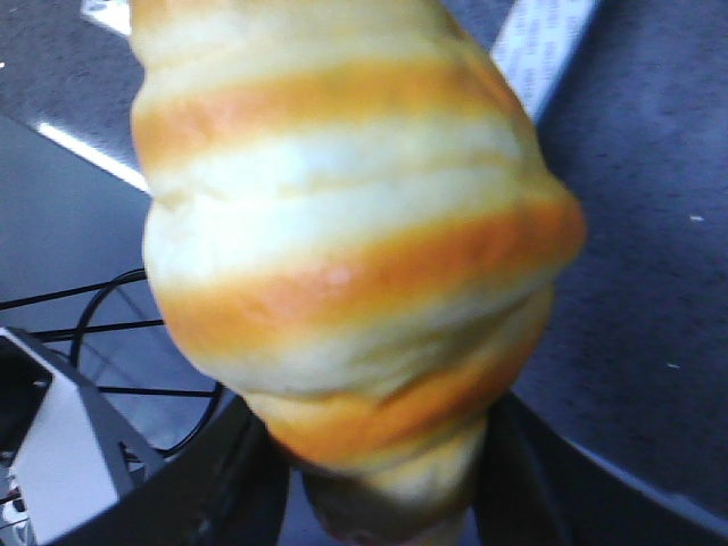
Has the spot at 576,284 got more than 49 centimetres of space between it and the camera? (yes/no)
No.
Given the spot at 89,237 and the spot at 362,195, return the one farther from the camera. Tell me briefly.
I think the spot at 89,237.
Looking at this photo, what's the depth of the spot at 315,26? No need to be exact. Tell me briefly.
It's roughly 7 centimetres from the lens.
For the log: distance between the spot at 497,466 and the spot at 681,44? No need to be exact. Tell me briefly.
Straight line: 25 centimetres.
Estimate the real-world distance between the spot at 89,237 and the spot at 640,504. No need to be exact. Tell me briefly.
Close to 140 centimetres.
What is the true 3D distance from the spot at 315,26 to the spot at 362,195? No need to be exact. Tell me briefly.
Roughly 2 centimetres.
